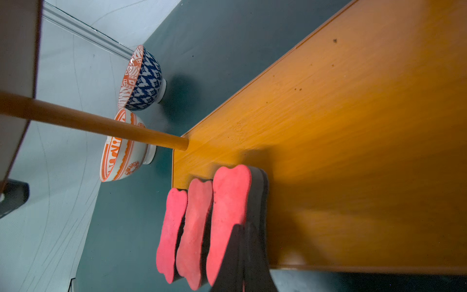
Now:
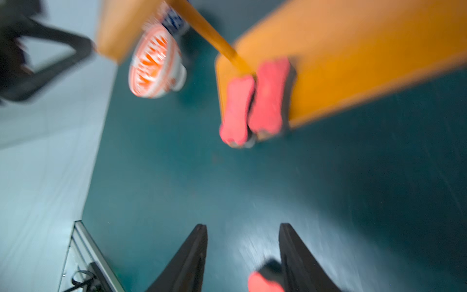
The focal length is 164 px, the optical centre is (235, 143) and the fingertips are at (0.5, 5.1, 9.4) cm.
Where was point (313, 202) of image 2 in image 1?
out of view
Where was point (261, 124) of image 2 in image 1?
[184, 271]
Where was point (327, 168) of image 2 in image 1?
out of view
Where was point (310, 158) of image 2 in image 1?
out of view
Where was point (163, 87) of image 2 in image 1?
[123, 173]
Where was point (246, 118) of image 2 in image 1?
[175, 250]
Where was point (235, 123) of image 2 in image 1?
[167, 250]
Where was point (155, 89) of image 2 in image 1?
[113, 176]
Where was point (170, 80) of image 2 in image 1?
[131, 165]
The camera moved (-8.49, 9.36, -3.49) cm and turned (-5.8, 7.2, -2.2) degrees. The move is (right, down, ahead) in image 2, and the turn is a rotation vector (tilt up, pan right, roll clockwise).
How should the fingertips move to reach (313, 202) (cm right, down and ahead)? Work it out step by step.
In image 1: out of view, so can't triangulate
Estimated depth ≈ 15.1 cm
Right of the camera ≈ 7.2 cm
Down from the camera ≈ 5.1 cm
Offset = (right, down, depth) - fingertips = (7.2, 5.1, 15.1) - (0.5, 5.1, 9.4) = (6.7, 0.0, 5.7) cm
Between the fingers? no
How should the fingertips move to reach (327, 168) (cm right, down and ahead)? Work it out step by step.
In image 1: out of view, so can't triangulate
Estimated depth ≈ 15.0 cm
Right of the camera ≈ 8.5 cm
Down from the camera ≈ 2.1 cm
Offset = (right, down, depth) - fingertips = (8.5, 2.1, 15.0) - (0.5, 5.1, 9.4) = (8.0, -3.0, 5.6) cm
Between the fingers? no
